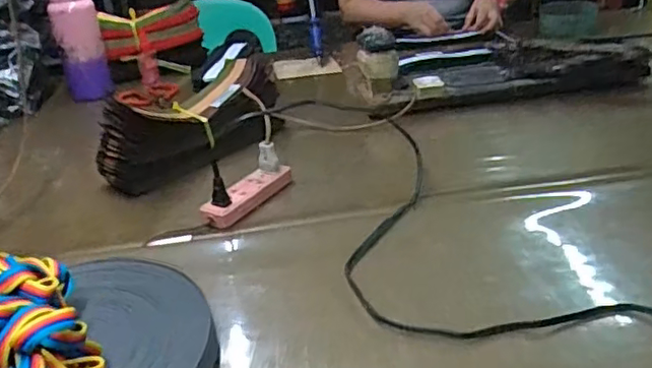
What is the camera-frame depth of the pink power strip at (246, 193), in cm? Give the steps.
Edge pixels: (207, 222), (290, 166)
Actual size across the view: about 13.1 cm
Size in pixels = sqrt((290 - 207)^2 + (222 - 166)^2) = 100 px
Focal length: about 610 px
Depth = focal length * actual size / size in pixels = 610 * 13.1 / 100 = 79.9 cm
